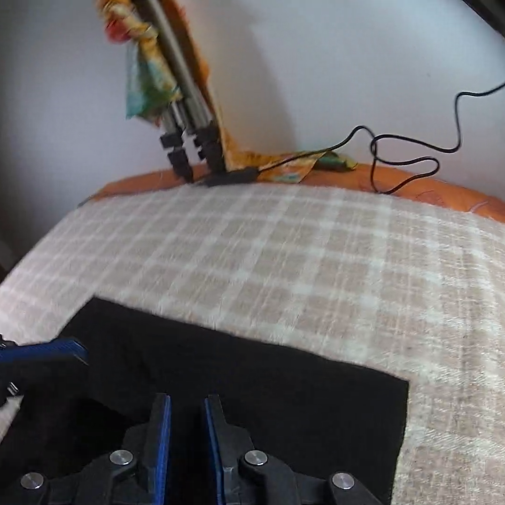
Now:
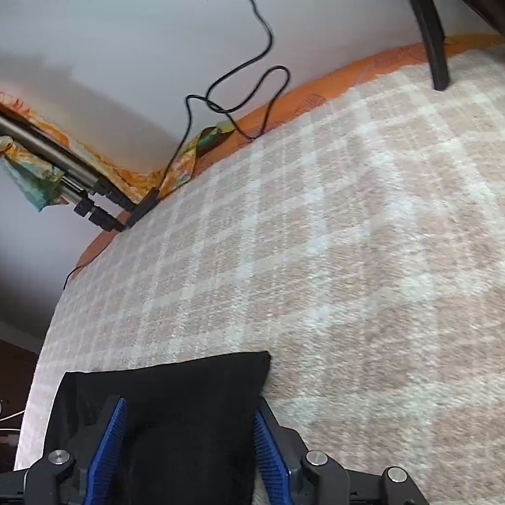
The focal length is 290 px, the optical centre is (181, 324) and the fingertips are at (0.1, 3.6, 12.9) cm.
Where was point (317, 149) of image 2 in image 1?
[440, 243]
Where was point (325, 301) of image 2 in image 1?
[435, 360]
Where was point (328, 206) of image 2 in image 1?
[444, 292]
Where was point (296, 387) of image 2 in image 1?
[410, 414]
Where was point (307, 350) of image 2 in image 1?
[419, 389]
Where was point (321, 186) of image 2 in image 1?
[440, 274]
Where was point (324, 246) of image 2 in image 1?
[439, 320]
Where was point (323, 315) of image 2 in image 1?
[433, 370]
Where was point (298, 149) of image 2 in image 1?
[423, 230]
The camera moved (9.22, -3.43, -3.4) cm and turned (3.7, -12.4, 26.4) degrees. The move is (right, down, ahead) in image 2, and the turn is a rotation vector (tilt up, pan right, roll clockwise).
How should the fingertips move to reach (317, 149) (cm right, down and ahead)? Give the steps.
In image 1: (440, 243)
Lens distortion: too large to triangulate
Estimated depth ≈ 13.6 cm
Right of the camera ≈ 8.2 cm
Down from the camera ≈ -10.5 cm
Offset = (right, down, depth) − fingertips = (8.2, -10.5, 13.6) − (0.1, 3.6, 12.9) = (8.1, -14.1, 0.7) cm
Between the fingers? no
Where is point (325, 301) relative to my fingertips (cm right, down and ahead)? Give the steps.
In image 1: (435, 360)
Lens distortion: too large to triangulate
Estimated depth ≈ 11.6 cm
Right of the camera ≈ 6.3 cm
Down from the camera ≈ -1.0 cm
Offset = (right, down, depth) − fingertips = (6.3, -1.0, 11.6) − (0.1, 3.6, 12.9) = (6.2, -4.6, -1.3) cm
Between the fingers? no
